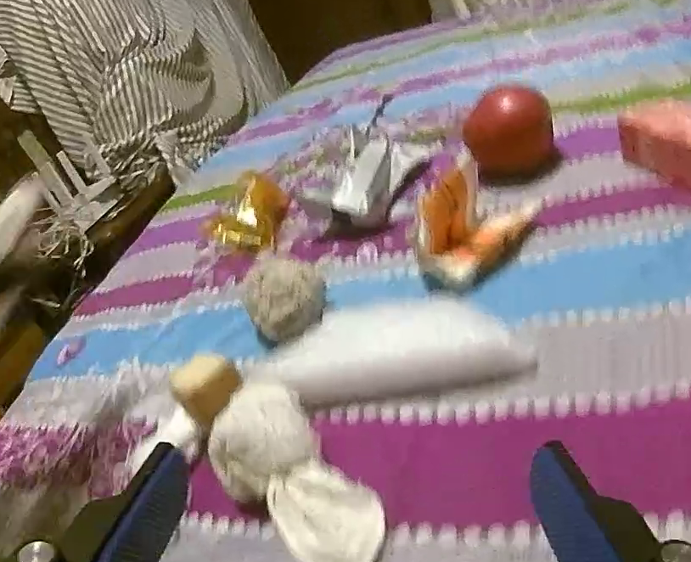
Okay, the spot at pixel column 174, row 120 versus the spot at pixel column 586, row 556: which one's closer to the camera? spot at pixel column 586, row 556
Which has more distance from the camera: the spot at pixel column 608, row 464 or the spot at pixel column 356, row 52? spot at pixel column 356, row 52
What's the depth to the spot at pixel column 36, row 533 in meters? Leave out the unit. 0.249
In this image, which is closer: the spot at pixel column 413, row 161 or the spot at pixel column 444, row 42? spot at pixel column 413, row 161
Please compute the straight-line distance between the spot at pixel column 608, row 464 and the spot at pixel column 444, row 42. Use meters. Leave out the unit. 0.900
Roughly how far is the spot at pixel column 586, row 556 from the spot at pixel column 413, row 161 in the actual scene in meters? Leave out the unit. 0.404
